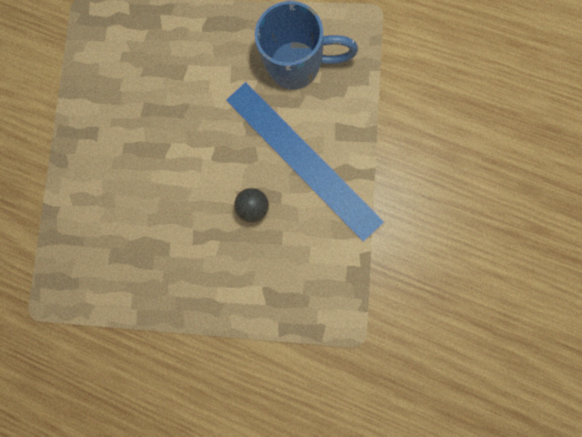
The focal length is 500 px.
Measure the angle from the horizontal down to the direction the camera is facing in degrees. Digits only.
81

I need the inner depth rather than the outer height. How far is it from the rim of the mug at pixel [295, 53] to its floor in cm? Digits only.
7.5

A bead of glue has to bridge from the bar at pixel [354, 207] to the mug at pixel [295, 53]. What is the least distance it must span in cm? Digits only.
2.5

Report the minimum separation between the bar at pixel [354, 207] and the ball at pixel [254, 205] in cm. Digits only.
4.7

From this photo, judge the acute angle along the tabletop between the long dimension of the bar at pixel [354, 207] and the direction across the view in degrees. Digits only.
47

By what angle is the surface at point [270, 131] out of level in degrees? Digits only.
0

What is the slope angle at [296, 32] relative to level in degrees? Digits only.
84

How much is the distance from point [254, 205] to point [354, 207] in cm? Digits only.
11.6

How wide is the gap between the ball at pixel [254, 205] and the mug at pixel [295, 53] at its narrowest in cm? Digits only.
12.7

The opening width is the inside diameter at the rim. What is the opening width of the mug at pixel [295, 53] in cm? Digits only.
6.6

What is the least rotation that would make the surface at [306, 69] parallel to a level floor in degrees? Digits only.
88

